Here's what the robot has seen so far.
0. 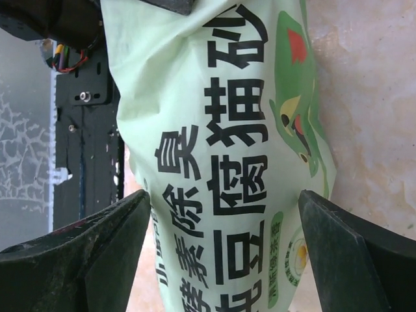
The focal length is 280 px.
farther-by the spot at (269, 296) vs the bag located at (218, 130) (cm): 3
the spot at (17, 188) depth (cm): 46
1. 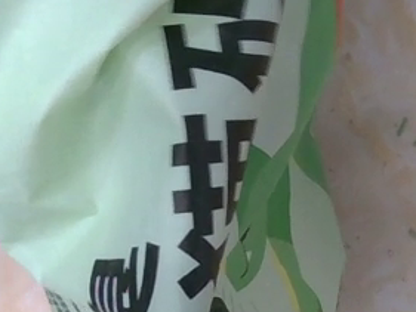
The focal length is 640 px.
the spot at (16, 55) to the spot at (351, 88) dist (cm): 19
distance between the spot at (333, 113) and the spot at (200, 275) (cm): 18
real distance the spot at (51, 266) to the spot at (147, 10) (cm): 5
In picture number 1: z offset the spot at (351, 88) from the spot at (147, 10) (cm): 17
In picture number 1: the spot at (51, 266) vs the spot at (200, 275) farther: spot at (51, 266)
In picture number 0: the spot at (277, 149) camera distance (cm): 12
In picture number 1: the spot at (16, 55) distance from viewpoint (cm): 10
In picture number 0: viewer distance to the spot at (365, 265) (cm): 8
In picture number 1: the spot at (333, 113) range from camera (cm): 27
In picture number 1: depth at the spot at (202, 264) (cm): 10
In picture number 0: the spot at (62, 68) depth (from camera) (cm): 41
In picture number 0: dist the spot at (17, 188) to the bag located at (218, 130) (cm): 46
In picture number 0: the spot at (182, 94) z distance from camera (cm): 12
